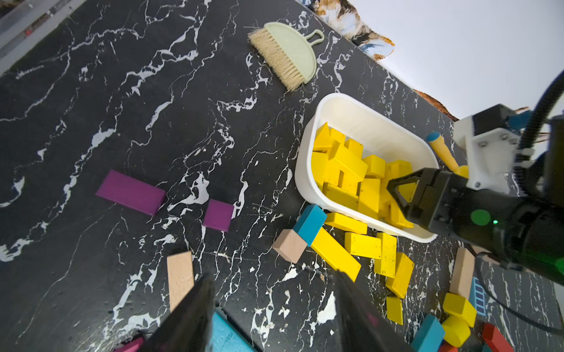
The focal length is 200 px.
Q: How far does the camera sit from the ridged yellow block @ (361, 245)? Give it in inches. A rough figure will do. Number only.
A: 12
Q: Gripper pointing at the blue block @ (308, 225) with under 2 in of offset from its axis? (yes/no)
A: No.
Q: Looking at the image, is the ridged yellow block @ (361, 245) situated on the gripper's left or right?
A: right
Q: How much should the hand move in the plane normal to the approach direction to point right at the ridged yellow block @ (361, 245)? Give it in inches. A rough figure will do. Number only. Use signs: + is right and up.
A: 5, -6
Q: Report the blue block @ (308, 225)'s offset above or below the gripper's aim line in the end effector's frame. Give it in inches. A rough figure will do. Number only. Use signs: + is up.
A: -4
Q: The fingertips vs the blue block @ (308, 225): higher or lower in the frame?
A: Lower.
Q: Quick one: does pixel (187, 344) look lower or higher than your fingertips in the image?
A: Lower.
